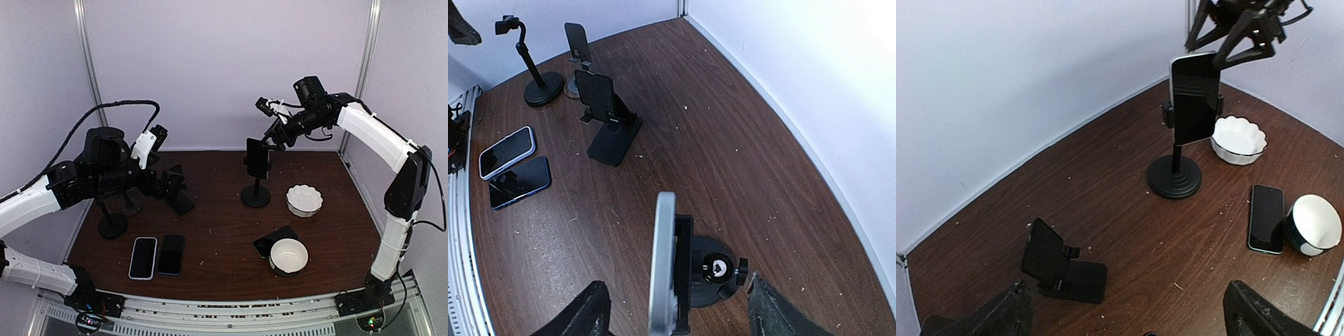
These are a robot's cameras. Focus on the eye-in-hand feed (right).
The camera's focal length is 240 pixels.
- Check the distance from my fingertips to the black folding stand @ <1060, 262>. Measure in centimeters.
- 22.7 cm away.
